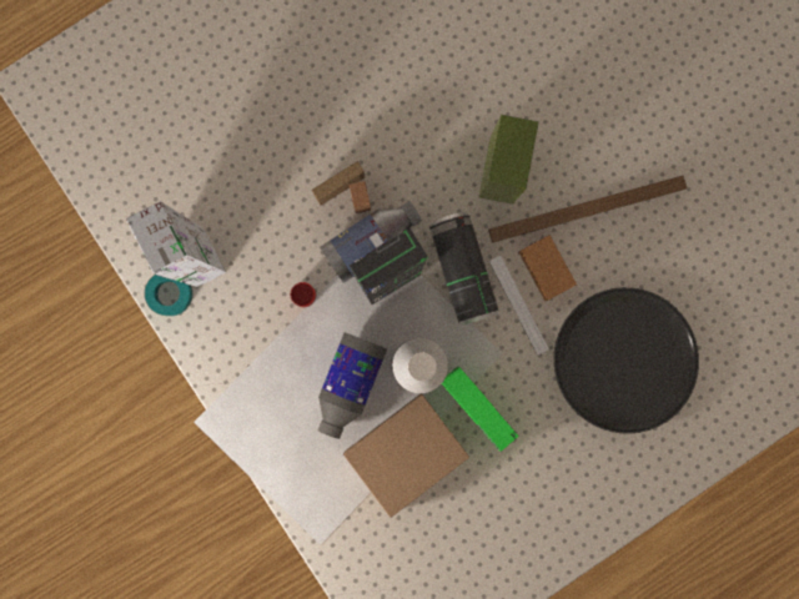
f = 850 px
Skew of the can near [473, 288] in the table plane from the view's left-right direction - 73 degrees
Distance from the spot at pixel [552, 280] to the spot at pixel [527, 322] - 2.5 inches
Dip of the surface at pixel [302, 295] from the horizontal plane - 1 degree
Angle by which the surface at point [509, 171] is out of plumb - 90 degrees
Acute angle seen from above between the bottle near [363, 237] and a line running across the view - 33 degrees
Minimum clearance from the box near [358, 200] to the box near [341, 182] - 0.2 inches
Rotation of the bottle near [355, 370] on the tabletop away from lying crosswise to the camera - 69 degrees
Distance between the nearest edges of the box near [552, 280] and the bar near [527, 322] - 0.9 inches
